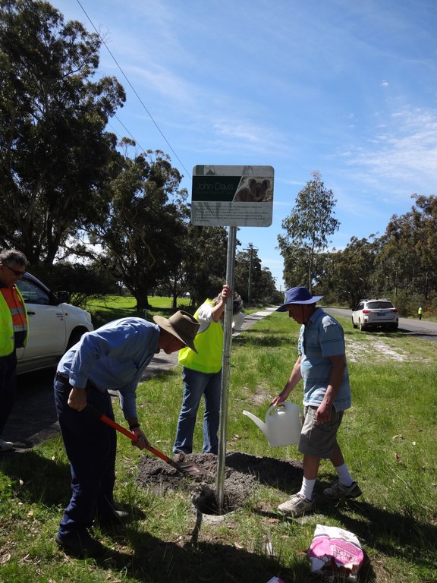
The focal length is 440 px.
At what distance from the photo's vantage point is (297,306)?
3510mm

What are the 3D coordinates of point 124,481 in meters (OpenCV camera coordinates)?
(-0.83, 1.68, 3.87)

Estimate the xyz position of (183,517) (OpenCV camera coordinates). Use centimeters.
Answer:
(-26, 168, 326)

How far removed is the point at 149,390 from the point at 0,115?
44.5 ft

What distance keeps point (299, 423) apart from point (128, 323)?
6.76 feet

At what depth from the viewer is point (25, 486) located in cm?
354

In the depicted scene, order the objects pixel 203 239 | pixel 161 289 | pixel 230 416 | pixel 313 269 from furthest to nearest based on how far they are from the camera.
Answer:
1. pixel 161 289
2. pixel 203 239
3. pixel 313 269
4. pixel 230 416

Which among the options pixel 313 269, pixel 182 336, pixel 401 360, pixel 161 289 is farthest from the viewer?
pixel 161 289

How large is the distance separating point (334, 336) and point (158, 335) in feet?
4.40

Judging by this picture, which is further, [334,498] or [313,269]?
[313,269]

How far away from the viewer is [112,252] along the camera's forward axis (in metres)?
29.1

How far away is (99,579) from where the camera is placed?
2549 mm

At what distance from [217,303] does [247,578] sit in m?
2.18

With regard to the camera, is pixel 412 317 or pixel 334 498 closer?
pixel 334 498

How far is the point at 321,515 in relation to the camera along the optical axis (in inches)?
132

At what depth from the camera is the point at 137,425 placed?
321cm

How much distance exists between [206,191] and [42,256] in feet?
68.4

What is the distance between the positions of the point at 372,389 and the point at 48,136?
1451cm

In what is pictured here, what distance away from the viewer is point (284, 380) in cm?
862

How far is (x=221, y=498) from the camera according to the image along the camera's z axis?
3.48 metres

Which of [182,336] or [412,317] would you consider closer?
[182,336]

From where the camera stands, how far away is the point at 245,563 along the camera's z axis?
2744 mm

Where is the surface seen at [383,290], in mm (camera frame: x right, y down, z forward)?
(27402, -189, 72750)
